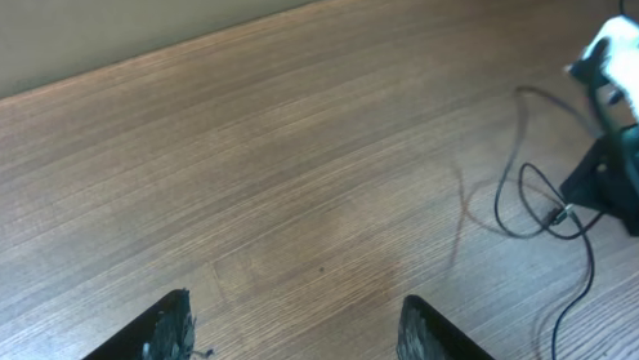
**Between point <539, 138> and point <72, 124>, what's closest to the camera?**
point <72, 124>

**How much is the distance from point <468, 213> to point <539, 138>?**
roughly 0.159 metres

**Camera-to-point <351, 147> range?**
roughly 0.515 metres

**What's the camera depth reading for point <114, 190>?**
roughly 0.450 metres

